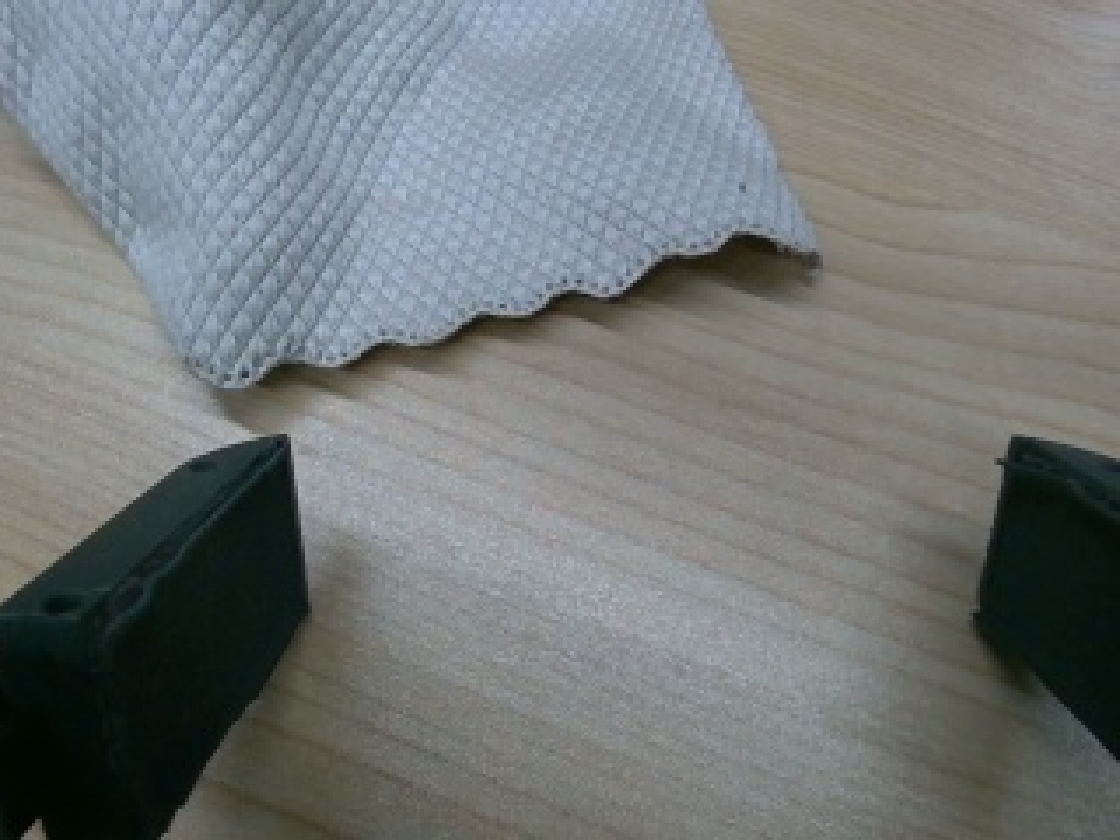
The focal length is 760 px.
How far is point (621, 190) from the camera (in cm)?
11.9
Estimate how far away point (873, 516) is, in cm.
10.1
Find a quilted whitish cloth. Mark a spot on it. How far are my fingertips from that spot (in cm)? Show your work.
Where the fingertips would meet: at (636, 463), depth ≈ 11.2 cm
Quilted whitish cloth: at (362, 169), depth ≈ 12.9 cm
Ahead = object depth - fingertip depth = 12.9 - 11.2 = 1.7 cm
Right of the fingertips ≈ -4.5 cm
Down from the fingertips ≈ -4.9 cm
Total distance = sqrt(ahead^2 + right^2 + down^2) = sqrt(1.7^2 + (-4.5)^2 + (-4.9)^2) = 6.9 cm
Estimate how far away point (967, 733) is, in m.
0.09
